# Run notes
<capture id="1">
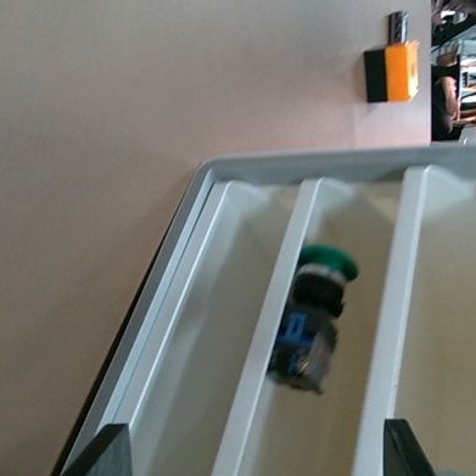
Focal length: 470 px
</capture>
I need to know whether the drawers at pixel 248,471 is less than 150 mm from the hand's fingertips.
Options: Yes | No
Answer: Yes
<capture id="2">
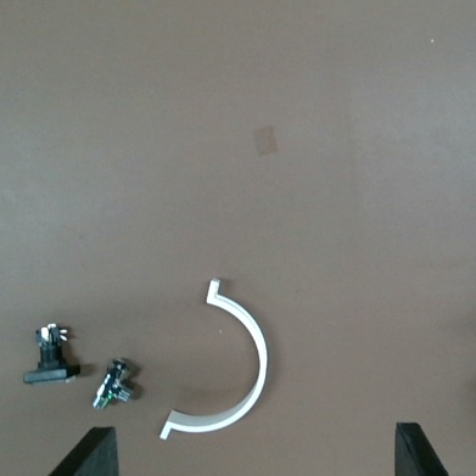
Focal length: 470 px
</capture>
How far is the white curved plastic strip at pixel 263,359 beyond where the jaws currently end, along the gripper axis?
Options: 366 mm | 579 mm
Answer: 366 mm
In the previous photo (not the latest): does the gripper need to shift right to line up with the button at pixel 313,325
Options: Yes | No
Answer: Yes
